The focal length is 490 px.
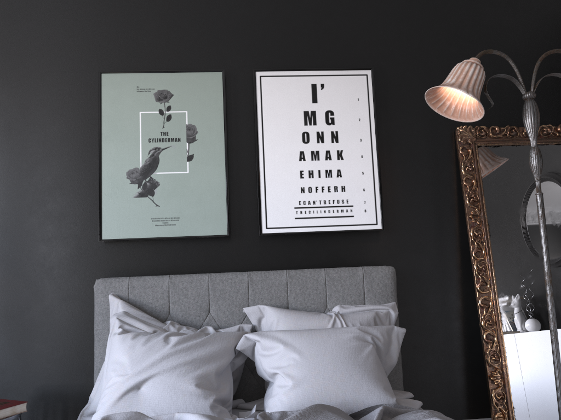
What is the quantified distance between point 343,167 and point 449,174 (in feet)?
2.35

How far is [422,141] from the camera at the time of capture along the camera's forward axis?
3207 mm

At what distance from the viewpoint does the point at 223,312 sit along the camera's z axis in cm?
282

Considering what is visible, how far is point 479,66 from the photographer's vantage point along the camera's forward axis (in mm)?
2487

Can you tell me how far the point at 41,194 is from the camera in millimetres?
2993

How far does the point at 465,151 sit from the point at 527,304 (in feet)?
3.41

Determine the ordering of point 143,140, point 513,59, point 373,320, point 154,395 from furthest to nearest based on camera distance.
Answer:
point 513,59, point 143,140, point 373,320, point 154,395

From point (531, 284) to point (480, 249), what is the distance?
39cm

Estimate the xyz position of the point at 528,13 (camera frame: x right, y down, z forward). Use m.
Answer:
(1.72, -1.43, 3.37)

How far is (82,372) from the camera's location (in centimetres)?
289

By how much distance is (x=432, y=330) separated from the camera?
10.1ft

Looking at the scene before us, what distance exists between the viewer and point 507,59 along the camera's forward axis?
2.59 metres

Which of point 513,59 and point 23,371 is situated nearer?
point 23,371

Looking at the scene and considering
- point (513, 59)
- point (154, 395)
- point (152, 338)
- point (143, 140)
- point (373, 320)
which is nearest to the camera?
point (154, 395)

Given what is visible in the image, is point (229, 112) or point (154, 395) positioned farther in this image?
point (229, 112)

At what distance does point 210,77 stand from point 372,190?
4.12ft

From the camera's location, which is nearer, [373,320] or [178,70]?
[373,320]

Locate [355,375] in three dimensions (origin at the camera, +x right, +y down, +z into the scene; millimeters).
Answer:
(344, 717, 2234)

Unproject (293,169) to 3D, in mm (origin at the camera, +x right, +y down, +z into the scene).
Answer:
(85, -320, 3072)

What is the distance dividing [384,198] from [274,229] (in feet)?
2.46

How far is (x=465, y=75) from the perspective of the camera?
2468 mm

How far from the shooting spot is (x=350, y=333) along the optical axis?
7.93 ft

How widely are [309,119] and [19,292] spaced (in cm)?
207
